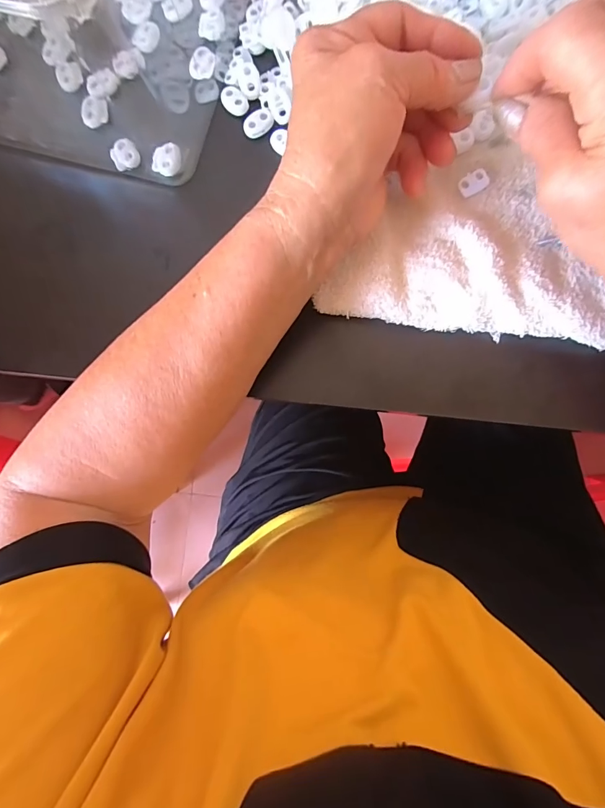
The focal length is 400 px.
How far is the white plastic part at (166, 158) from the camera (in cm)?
28.7
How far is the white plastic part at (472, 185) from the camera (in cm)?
25.3
